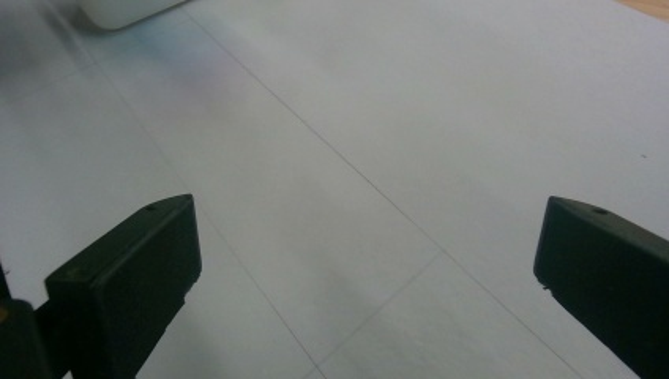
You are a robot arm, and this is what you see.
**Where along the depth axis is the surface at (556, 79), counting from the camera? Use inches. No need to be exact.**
Looks like 10 inches.

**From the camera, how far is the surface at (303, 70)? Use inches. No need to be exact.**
That's 11 inches.

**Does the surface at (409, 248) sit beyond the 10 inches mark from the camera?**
no

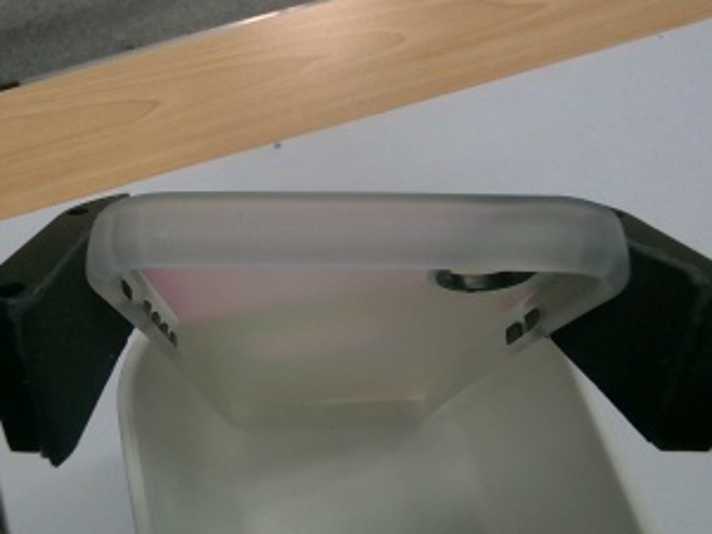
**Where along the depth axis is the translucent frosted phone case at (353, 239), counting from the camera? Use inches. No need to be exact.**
Looks like 3 inches.

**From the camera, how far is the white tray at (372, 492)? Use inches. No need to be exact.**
That's 7 inches.

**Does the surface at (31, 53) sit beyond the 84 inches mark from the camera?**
no

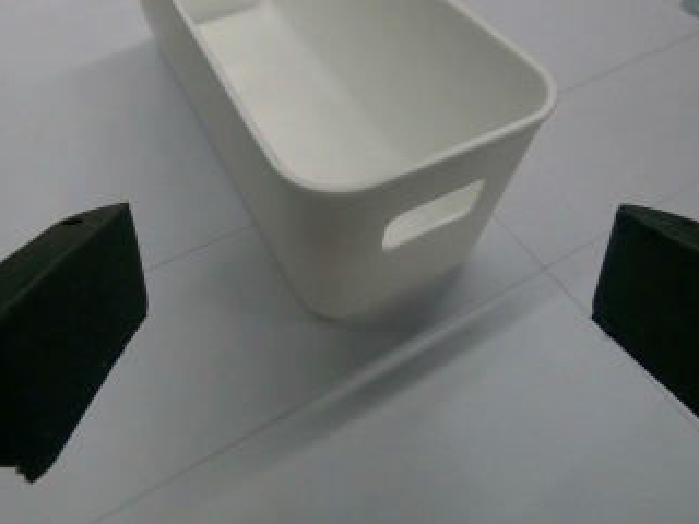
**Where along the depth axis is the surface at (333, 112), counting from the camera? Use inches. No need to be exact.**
Looks like 11 inches.

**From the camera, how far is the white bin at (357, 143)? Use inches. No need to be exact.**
That's 11 inches.

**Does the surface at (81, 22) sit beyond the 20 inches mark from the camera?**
no

